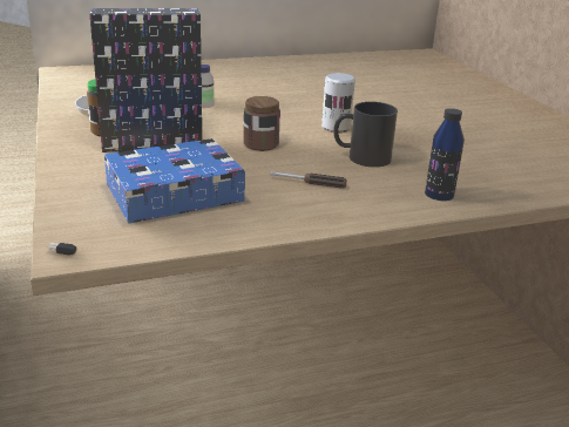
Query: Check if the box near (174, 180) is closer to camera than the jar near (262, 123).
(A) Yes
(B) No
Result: A
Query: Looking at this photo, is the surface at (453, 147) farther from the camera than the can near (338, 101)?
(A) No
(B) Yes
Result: A
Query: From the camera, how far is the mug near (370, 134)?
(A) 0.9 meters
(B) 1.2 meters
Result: B
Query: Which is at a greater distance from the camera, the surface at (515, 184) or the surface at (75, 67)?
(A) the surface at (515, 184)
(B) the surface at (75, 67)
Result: B
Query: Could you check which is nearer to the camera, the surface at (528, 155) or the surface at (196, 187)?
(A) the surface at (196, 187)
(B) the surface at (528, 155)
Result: A
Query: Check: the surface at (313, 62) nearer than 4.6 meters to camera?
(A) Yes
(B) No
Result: A
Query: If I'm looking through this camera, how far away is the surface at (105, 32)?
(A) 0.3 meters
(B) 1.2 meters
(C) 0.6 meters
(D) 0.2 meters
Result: B
